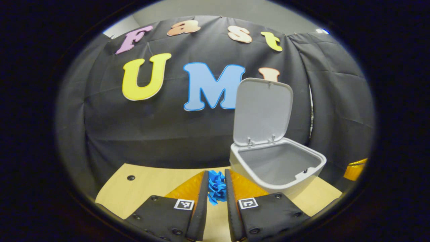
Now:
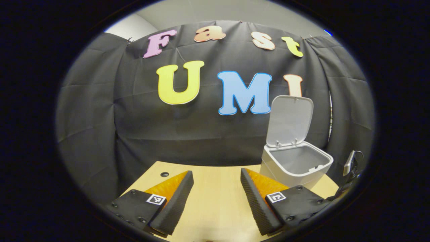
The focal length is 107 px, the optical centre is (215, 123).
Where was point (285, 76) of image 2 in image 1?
[260, 69]
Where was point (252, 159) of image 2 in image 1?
[226, 160]
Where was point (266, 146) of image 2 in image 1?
[233, 145]
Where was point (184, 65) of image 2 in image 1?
[151, 58]
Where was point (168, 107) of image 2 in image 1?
[133, 104]
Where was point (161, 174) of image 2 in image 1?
[128, 178]
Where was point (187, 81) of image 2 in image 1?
[151, 75]
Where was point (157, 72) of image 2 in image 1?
[124, 67]
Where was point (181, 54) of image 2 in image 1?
[150, 48]
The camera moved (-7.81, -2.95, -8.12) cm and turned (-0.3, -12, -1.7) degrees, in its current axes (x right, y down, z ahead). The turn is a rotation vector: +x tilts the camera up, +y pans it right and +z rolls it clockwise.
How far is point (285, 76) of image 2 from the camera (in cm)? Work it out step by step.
Match in image 1: (260, 69)
Lens distortion: too large to triangulate
Depth ≈ 68.0 cm
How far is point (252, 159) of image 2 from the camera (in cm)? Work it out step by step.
Match in image 1: (226, 160)
Lens distortion: too large to triangulate
Depth ≈ 79.3 cm
